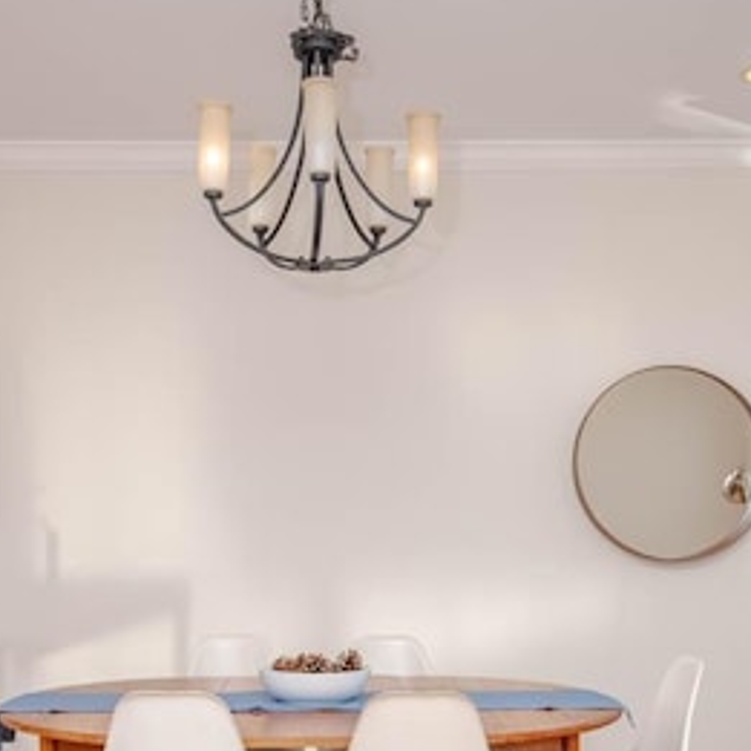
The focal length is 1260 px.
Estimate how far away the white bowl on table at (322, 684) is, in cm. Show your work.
Endpoints: (264, 686), (368, 686)
Physical size ≈ 25.4 cm
Size in pixels = 368 - 264 = 104 px
Distance from the camera = focal length × physical size / size in pixels = 1260 × 25.4 / 104 = 307.7 cm
